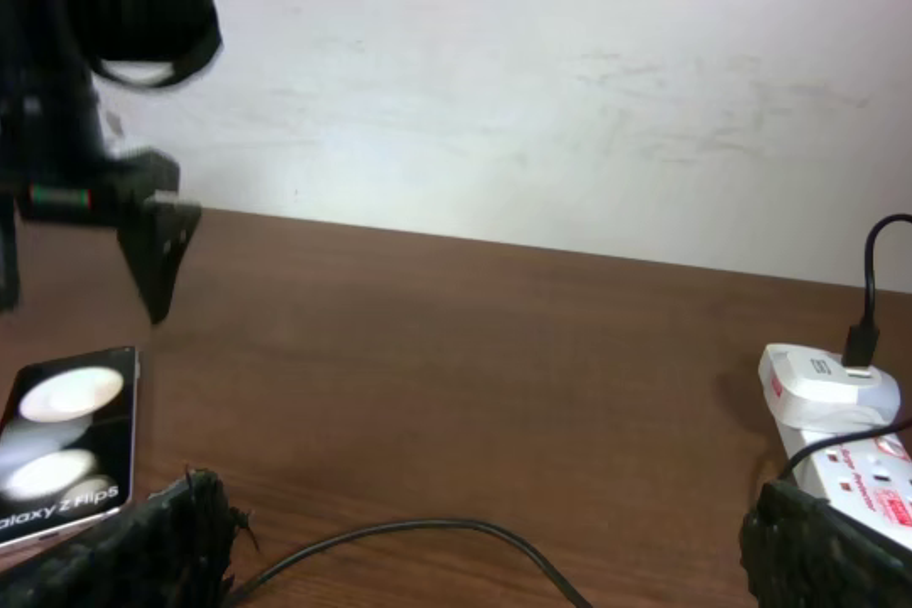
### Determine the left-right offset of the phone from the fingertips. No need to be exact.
10 inches to the left

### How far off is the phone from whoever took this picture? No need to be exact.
around 13 inches

